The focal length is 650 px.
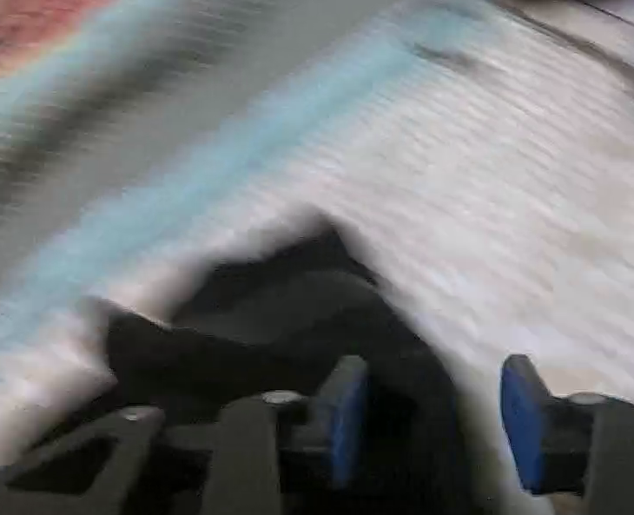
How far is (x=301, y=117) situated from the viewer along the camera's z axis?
395 millimetres

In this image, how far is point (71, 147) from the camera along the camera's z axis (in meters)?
0.527

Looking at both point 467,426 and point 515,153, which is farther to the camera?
point 515,153

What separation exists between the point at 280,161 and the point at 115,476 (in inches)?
12.09

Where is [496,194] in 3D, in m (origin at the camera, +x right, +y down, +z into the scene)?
(0.071, -0.025, 0.250)

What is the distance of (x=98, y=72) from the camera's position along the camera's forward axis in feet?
1.726

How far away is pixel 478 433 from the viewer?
0.167 metres

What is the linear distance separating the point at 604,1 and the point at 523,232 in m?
0.149

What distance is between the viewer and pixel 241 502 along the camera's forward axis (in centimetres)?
7.0

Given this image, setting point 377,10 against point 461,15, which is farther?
point 377,10

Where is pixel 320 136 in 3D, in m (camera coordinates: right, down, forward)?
(0.001, -0.069, 0.366)

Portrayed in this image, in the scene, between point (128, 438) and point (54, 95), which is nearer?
point (128, 438)

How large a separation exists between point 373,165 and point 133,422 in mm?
243

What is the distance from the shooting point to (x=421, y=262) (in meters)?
0.246

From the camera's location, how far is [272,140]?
39.5cm

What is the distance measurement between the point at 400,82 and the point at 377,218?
11.8cm

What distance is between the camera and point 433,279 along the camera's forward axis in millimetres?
236

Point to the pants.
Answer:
(287, 329)
